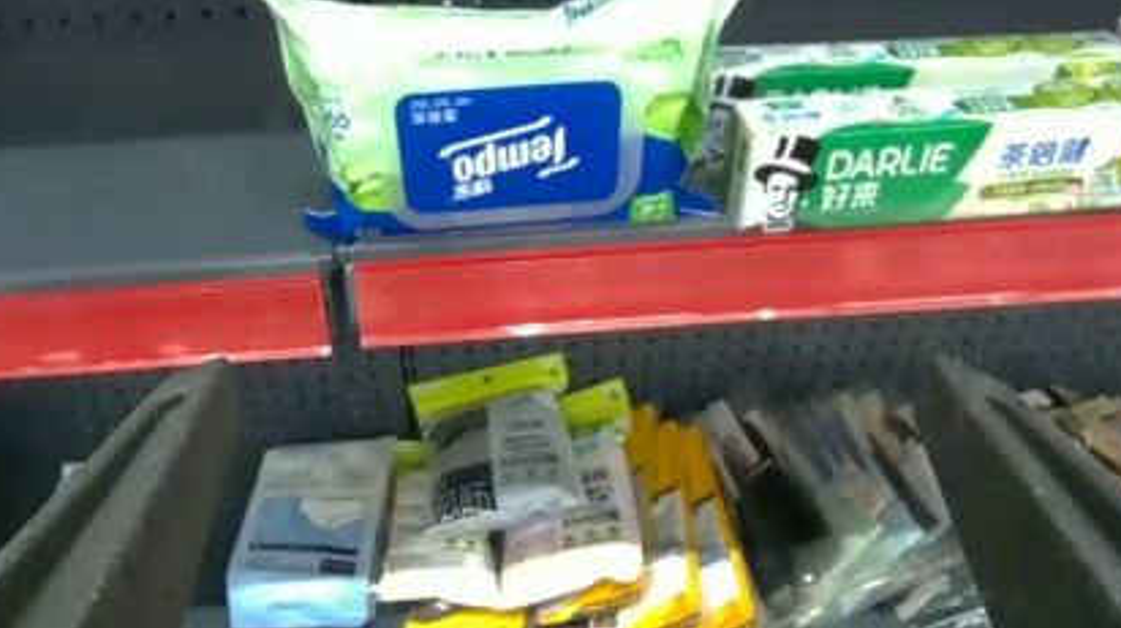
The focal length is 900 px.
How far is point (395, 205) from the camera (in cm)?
39.4
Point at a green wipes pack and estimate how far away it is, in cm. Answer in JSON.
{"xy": [496, 118], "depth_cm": 36.7}
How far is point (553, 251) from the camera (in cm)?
40.7
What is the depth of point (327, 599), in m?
0.746
